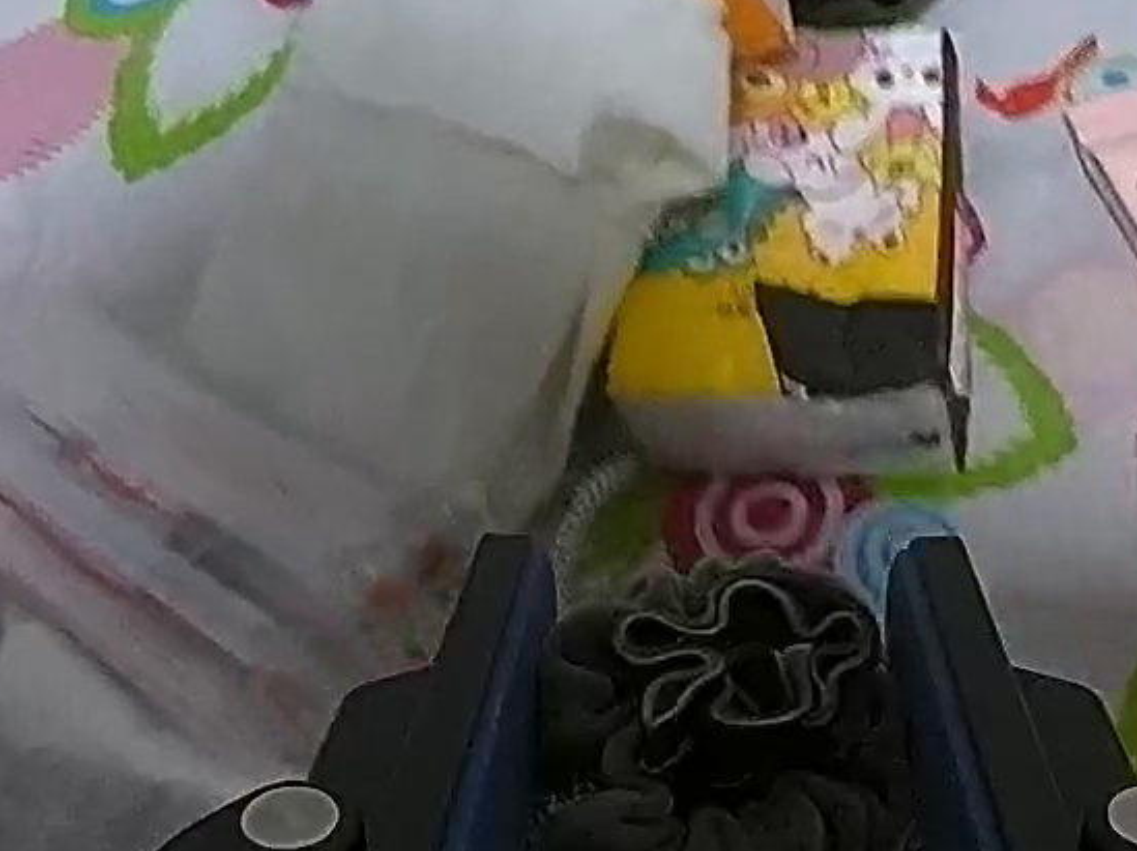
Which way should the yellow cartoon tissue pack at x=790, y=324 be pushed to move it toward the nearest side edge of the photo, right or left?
right

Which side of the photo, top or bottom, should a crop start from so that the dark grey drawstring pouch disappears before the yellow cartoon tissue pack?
bottom

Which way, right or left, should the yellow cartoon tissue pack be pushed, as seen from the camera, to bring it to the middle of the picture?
left

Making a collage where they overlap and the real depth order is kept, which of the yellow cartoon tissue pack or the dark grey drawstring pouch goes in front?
the dark grey drawstring pouch

